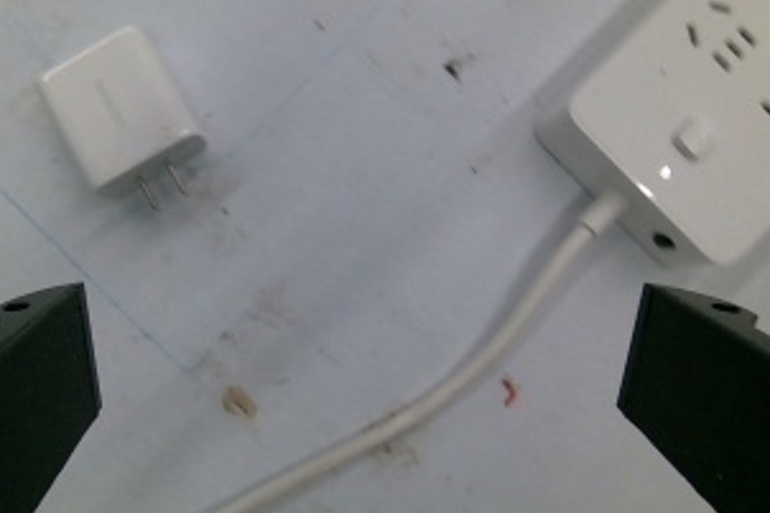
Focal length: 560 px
Looking at the white UGREEN charger at x=123, y=113, how wide is it?
[A] 4.7 cm
[B] 16.0 cm
[C] 29.5 cm
[D] 8.7 cm
[A]
